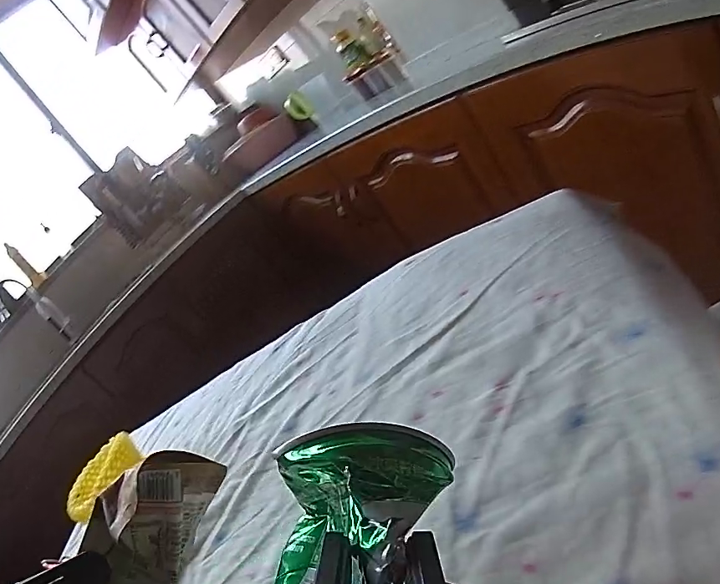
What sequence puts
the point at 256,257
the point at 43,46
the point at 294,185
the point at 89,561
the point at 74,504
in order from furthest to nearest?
the point at 43,46 > the point at 256,257 > the point at 294,185 > the point at 74,504 > the point at 89,561

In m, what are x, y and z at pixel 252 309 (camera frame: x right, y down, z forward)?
(-0.327, 0.047, 1.551)

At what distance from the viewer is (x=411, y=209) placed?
3.668 feet

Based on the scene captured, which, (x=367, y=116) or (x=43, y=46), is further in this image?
(x=43, y=46)

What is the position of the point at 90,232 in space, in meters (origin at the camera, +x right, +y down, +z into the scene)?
(-0.971, -0.263, 1.700)

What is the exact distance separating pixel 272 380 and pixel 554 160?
1.909 ft

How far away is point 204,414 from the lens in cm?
53.0

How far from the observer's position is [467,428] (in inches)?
10.61

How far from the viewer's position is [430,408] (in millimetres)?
304

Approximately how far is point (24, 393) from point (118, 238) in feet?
2.122

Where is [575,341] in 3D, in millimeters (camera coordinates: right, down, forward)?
(121, 24, 271)

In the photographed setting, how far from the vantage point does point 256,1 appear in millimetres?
1349

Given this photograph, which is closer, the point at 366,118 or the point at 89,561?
the point at 89,561

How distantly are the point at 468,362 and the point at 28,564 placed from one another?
1.472 m

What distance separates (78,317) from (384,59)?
1.286 m

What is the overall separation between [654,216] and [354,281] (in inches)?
36.00

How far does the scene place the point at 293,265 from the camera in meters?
1.623

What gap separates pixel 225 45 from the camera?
5.443 ft

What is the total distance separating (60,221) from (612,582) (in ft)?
6.951

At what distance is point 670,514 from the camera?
0.510 feet

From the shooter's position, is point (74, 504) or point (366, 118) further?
point (366, 118)

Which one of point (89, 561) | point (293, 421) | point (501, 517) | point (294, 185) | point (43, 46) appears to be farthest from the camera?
point (43, 46)

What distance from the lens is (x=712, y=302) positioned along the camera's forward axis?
0.710m
